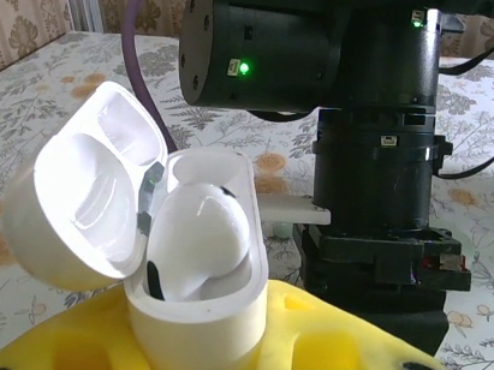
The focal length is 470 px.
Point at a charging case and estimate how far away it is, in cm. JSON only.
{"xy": [79, 206], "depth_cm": 6.8}
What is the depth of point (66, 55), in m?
0.739
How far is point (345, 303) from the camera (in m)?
0.212
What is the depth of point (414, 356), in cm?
6.4
